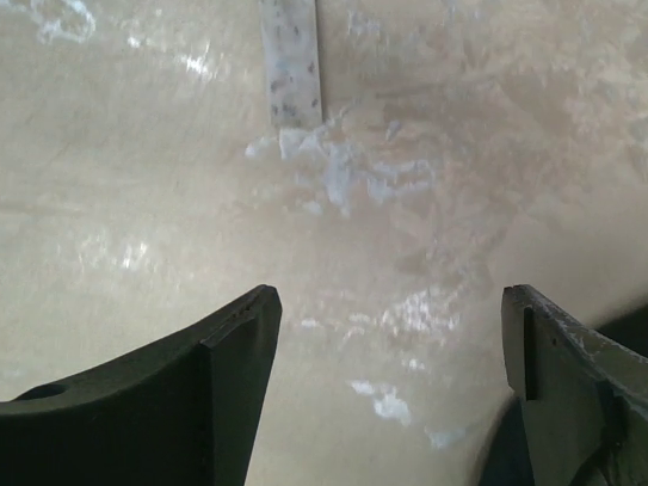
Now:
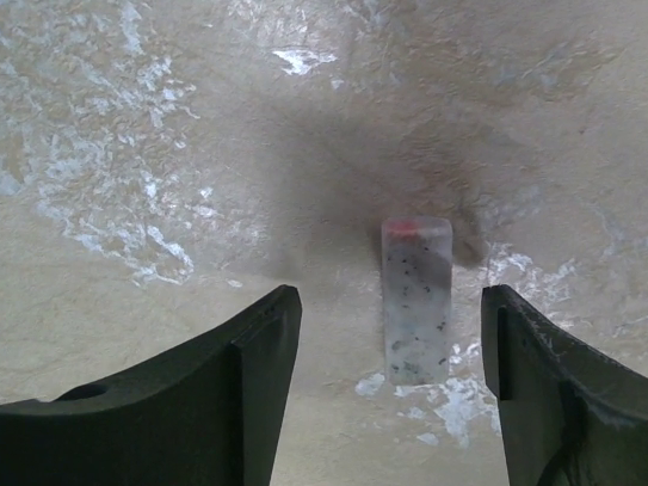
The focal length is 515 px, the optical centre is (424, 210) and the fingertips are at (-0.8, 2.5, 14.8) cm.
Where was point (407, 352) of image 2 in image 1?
[284, 93]
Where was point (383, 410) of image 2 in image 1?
[271, 175]
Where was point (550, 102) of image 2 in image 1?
out of view
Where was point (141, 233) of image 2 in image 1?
out of view
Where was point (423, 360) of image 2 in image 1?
[298, 100]
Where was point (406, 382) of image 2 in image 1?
[285, 124]
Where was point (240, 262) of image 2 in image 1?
[137, 21]
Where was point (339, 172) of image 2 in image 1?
out of view
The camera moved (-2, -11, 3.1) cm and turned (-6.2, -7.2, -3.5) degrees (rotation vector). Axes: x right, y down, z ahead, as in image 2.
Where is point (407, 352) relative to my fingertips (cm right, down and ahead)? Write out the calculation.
In image 1: (284, 93)
Lens distortion: small
With the camera's turn undone = (284, 93) rotated by (6.2, 7.2, 3.5) degrees = (357, 30)
Disparity in y = 30 - 352 = -322 px
Pixels from centre = 30 - 210 = -180 px
Depth = (focal length * move down - pixels from centre * move ahead) / disparity = (515 * (-11) - (-180) * 3.1) / (-322) = (-5665 - (-558)) / (-322) = -5107 / (-322) = 15.9 cm
Right of the camera = (x - centre x) * depth / focal length = (407 - 424) * 15.9 / 515 = -0.5 cm
Down from the camera = (y - centre y) * depth / focal length = (352 - 210) * 15.9 / 515 = 4.4 cm
Offset = (right, down, depth) - fingertips = (-0.5, 4.4, 15.9) - (-0.8, 2.5, 14.8) = (0.3, 1.9, 1.1) cm
Between the fingers? no
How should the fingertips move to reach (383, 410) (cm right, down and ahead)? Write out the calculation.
In image 1: (271, 175)
Lens distortion: small
With the camera's turn undone = (271, 175) rotated by (6.2, 7.2, 3.5) degrees = (342, 113)
Disparity in y = 113 - 410 = -297 px
Pixels from centre = 113 - 210 = -97 px
Depth = (focal length * move down - pixels from centre * move ahead) / disparity = (515 * (-11) - (-97) * 3.1) / (-297) = (-5665 - (-300.7)) / (-297) = -5364.3 / (-297) = 18.1 cm
Right of the camera = (x - centre x) * depth / focal length = (383 - 424) * 18.1 / 515 = -1.4 cm
Down from the camera = (y - centre y) * depth / focal length = (410 - 210) * 18.1 / 515 = 7.0 cm
Offset = (right, down, depth) - fingertips = (-1.4, 7.0, 18.1) - (-0.8, 2.5, 14.8) = (-0.6, 4.5, 3.3) cm
Between the fingers? no
